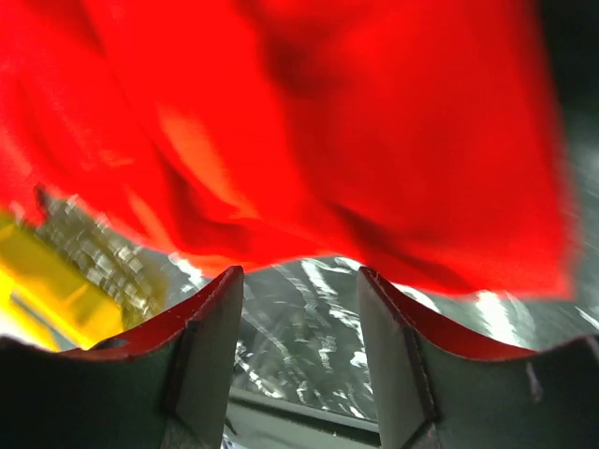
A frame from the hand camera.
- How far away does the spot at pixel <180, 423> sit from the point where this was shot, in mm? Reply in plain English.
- Measured from the camera, the spot at pixel <180, 423> is 75 mm away.
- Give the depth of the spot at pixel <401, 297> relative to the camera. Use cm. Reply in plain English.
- Along the camera's viewing axis, the spot at pixel <401, 297> is 10.9 cm out.
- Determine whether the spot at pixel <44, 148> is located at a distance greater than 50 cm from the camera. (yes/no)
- No
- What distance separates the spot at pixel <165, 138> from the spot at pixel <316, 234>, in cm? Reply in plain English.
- Between the spot at pixel <165, 138> and the spot at pixel <316, 234>, the distance is 8.0 cm.
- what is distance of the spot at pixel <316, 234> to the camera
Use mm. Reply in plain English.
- Relative to the camera, the spot at pixel <316, 234> sits at a depth of 161 mm.
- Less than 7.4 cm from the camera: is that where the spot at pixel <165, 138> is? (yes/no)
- No
